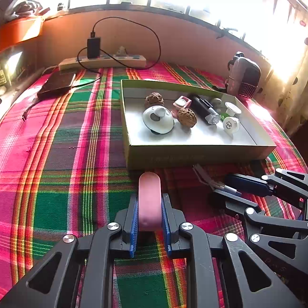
From the lens, the green box at (187, 155) is about 141 millimeters away.
Along the camera's viewing axis, the plaid cloth at (54, 165) is 129 millimeters out.
The z-distance from the camera to the dark power bank at (57, 84) is 223 millimeters.
In this photo, of the surface at (150, 136) and the surface at (54, 163), the more distant one is the surface at (150, 136).
The camera depth at the surface at (246, 87) is 321 millimeters.
Relative to the camera, the surface at (198, 68) sits at a depth of 509 millimeters.
Measured point to point, the dark power bank at (57, 84) and the plaid cloth at (54, 165) are 200 millimeters apart.
